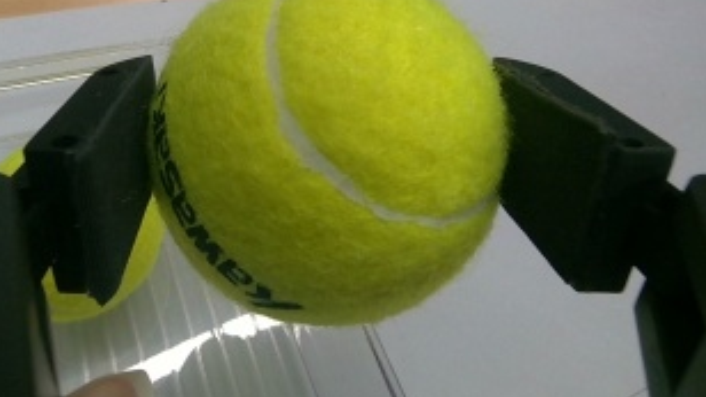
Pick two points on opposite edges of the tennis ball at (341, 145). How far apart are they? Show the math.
True size ≈ 6.6 cm
Edges: (150, 145), (505, 145)
Apparent size = 505 - 150 = 355 px
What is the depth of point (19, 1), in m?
0.339
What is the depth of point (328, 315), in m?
0.087
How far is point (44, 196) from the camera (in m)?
0.077
